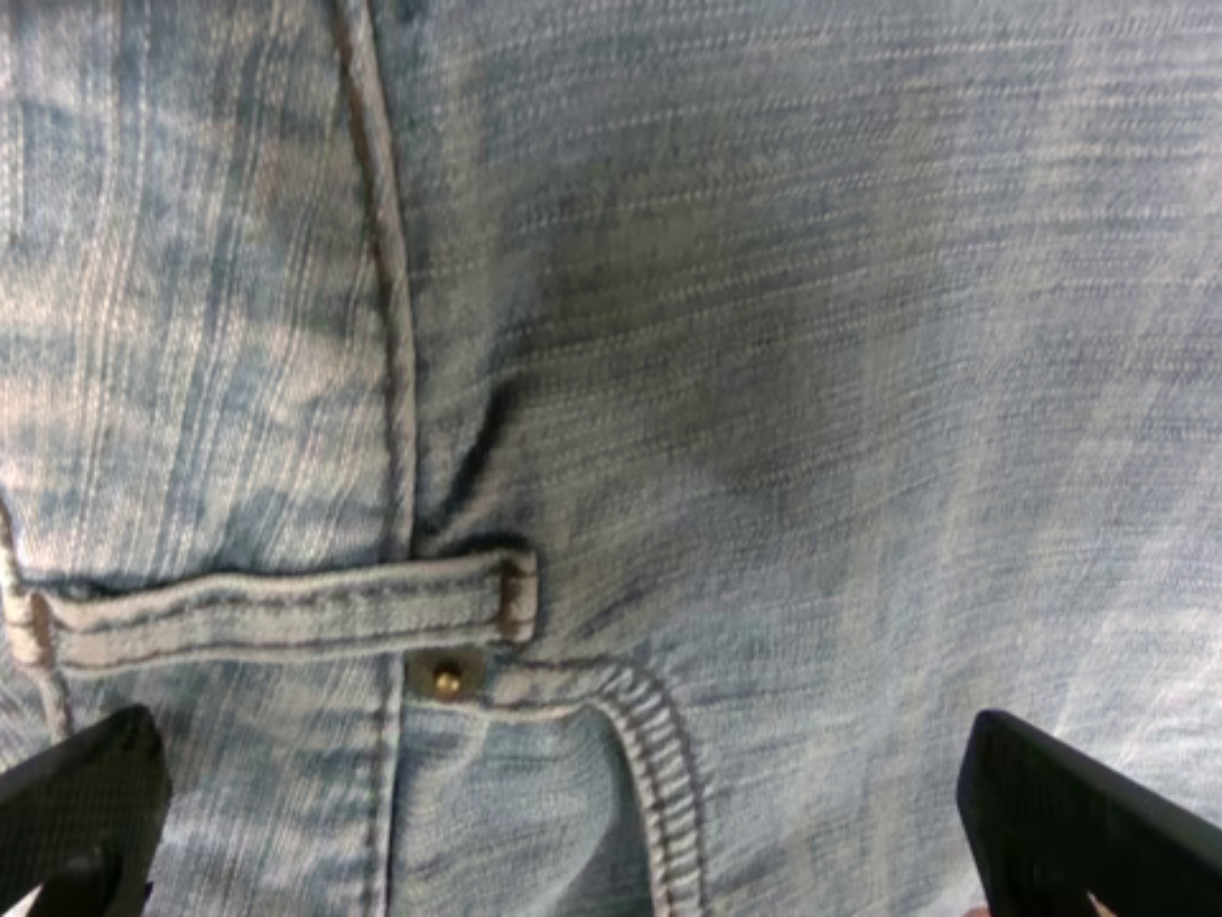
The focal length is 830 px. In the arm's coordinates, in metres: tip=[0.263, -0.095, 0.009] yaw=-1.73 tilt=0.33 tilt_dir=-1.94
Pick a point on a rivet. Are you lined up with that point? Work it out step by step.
Rivet: pixel (444, 678)
Spot straight below the gripper: (511, 633)
Gap right in the picture: about -0.010 m
Gap up in the picture: about -0.006 m
Picture right, in the arm's axes = (cos(yaw), sin(yaw)) = (cos(-1.73), sin(-1.73)) = (-0.159, -0.987)
Picture up, in the arm's axes = (-sin(yaw), cos(yaw)) = (0.987, -0.159)
Move = gap right * picture right + gap up * picture up = -0.010 * (-0.159, -0.987) + (-0.006) * (0.987, -0.159) = (-0.004, 0.011) m
New position = tip + move = (0.263, -0.095) + (-0.004, 0.011) = (0.259, -0.084) m
Length of the move = sqrt((-0.004)^2 + 0.011^2) = 0.012 m
Lined up (within 0.02 m)? 0.012 < 0.02, so yes
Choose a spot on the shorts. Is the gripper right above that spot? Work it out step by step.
Shorts: pixel (775, 383)
Spot straight below the gripper: (511, 633)
Gap right in the picture: about 0.035 m
Gap up in the picture: about 0.032 m
Picture right, in the arm's axes = (cos(yaw), sin(yaw)) = (cos(-1.73), sin(-1.73)) = (-0.159, -0.987)
Picture up, in the arm's axes = (-sin(yaw), cos(yaw)) = (0.987, -0.159)
Move = gap right * picture right + gap up * picture up = 0.035 * (-0.159, -0.987) + 0.032 * (0.987, -0.159) = (0.026, -0.040) m
New position = tip + move = (0.263, -0.095) + (0.026, -0.040) = (0.289, -0.135) m
Length of the move = sqrt(0.026^2 + (-0.040)^2) = 0.048 m
Lined up (within 0.02 m)? 0.048 >= 0.02, so no
